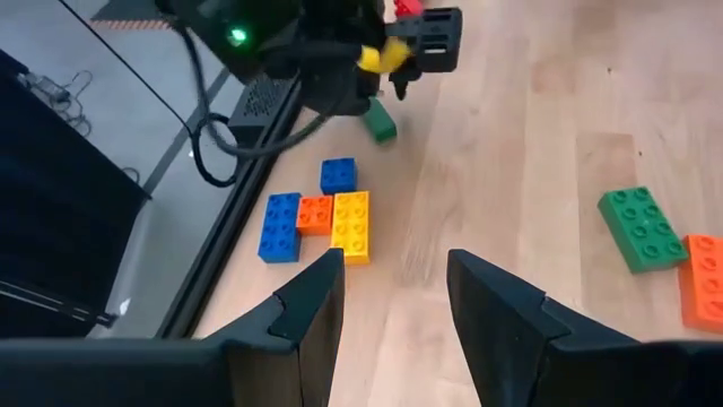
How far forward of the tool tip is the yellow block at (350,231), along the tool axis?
7.6 inches
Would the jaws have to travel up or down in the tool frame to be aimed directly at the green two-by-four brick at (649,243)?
down
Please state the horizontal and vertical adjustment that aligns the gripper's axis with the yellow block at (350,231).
left 0.9 inches, then down 2.8 inches
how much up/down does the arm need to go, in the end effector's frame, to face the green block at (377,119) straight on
up 0.4 inches
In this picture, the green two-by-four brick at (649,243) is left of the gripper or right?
right
